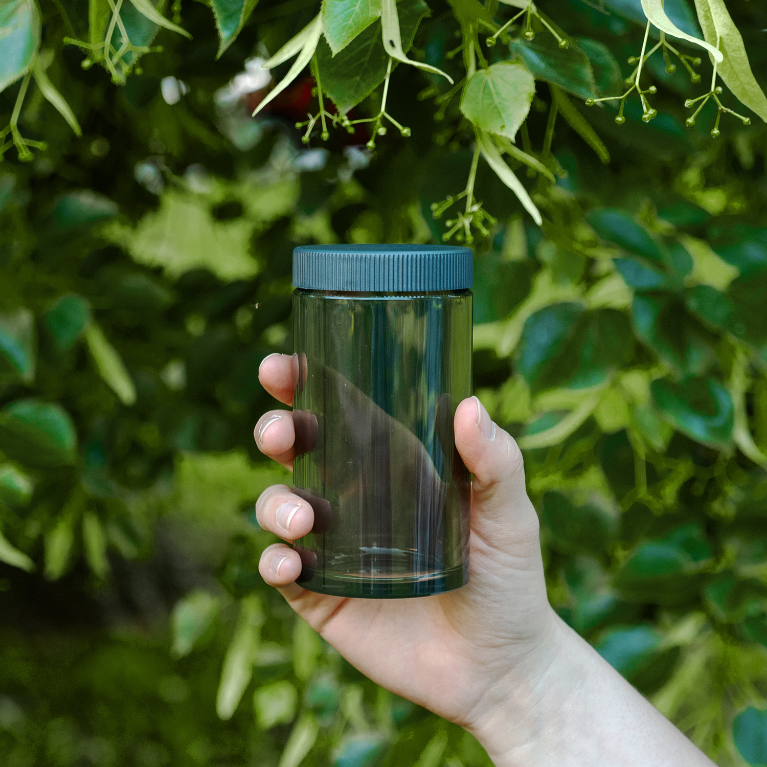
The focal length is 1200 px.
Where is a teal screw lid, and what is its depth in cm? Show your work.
Pixel: (382, 268)
Endpoints: (293, 268), (472, 268)
Apparent span = 472 - 293 = 179 px
Real span: about 6.9 cm
Depth = focal length * real span / apparent span = 1200 * 6.9 / 179 = 46.3 cm
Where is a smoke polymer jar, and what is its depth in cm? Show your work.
Pixel: (382, 417)
Endpoints: (379, 245), (385, 595)
Apparent span = sqrt((385 - 379)^2 + (595 - 245)^2) = 350 px
Real span: about 14.0 cm
Depth = focal length * real span / apparent span = 1200 * 14.0 / 350 = 48.0 cm
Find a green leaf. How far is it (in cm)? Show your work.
Pixel: (240, 657)
Endpoints: (223, 719), (255, 596)
Apparent span = sqrt((255 - 223)^2 + (719 - 596)^2) = 127 px
Real span: about 6.7 cm
Depth = focal length * real span / apparent span = 1200 * 6.7 / 127 = 63.3 cm
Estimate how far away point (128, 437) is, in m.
0.666
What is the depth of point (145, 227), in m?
0.693
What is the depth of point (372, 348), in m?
0.474
